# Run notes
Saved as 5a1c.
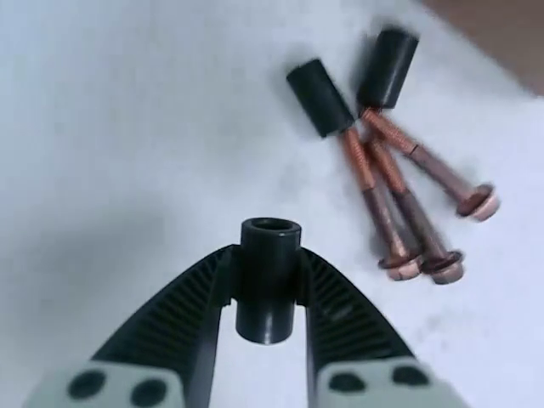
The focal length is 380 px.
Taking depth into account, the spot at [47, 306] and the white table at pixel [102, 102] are 10.0 cm apart.
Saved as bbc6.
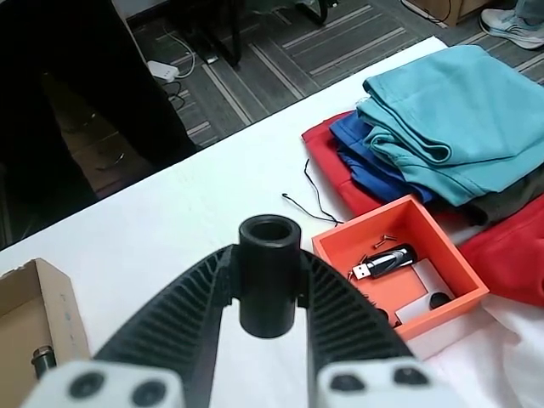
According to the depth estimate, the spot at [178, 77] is 156.6 cm from the camera.
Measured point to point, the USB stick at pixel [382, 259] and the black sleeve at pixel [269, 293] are 23.4 cm apart.
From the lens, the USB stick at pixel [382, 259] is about 34.2 cm away.
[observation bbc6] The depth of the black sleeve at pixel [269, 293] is 13.0 cm.
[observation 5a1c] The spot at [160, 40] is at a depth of 17.7 cm.
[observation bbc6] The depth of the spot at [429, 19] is 147.6 cm.
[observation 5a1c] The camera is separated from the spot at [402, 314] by 18.6 cm.
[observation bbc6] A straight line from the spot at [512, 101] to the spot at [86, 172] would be 124.1 cm long.
